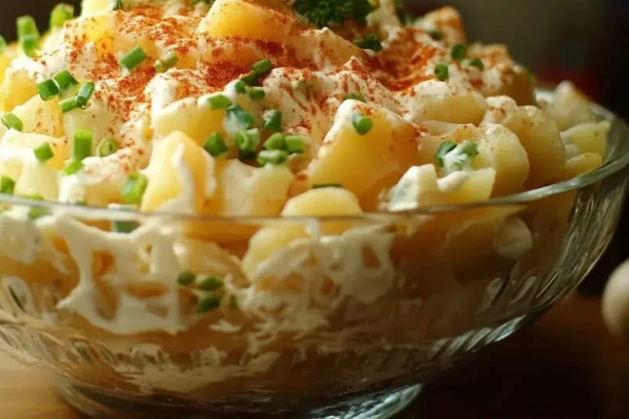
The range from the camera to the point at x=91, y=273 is 36.8 cm.
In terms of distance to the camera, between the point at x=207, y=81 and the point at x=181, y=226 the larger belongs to the point at x=207, y=81.
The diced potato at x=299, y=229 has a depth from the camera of 35.8 cm.
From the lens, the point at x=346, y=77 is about 42.2 cm away.
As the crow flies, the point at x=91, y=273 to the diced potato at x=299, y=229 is 5.1 cm.
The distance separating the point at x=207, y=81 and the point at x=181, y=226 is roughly 6.6 cm.
